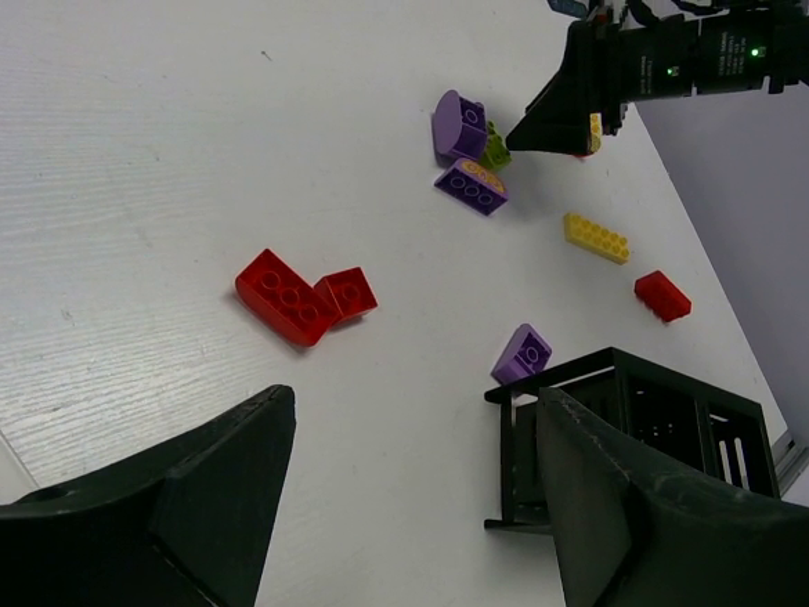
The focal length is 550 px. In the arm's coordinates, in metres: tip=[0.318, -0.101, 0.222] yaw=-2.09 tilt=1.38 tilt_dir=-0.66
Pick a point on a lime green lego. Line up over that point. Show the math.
Lime green lego: pixel (495, 158)
Spot straight below the gripper: (211, 500)
Error right in the picture ≈ 0.199 m
Error up in the picture ≈ 0.337 m
Picture right, in the arm's axes = (cos(yaw), sin(yaw)) = (cos(-2.09), sin(-2.09)) = (-0.496, -0.868)
Picture up, in the arm's axes = (-sin(yaw), cos(yaw)) = (0.868, -0.496)
Move = error right · picture right + error up · picture up = 0.199 · (-0.496, -0.868) + 0.337 · (0.868, -0.496) = (0.194, -0.340) m
Target = tip + move = (0.318, -0.101) + (0.194, -0.340) = (0.512, -0.441) m
Length of the move = √(0.194² + (-0.340)²) = 0.391 m
Lined up already (within 0.02 m)? 0.391 ≥ 0.02, so no
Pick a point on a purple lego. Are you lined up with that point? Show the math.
Purple lego: pixel (527, 353)
Spot straight below the gripper: (211, 500)
Error right in the picture ≈ 0.236 m
Error up in the picture ≈ 0.144 m
Picture right, in the arm's axes = (cos(yaw), sin(yaw)) = (cos(-2.09), sin(-2.09)) = (-0.496, -0.868)
Picture up, in the arm's axes = (-sin(yaw), cos(yaw)) = (0.868, -0.496)
Move = error right · picture right + error up · picture up = 0.236 · (-0.496, -0.868) + 0.144 · (0.868, -0.496) = (0.008, -0.276) m
Target = tip + move = (0.318, -0.101) + (0.008, -0.276) = (0.326, -0.377) m
Length of the move = √(0.008² + (-0.276)²) = 0.276 m
Lined up (within 0.02 m)? 0.276 ≥ 0.02, so no
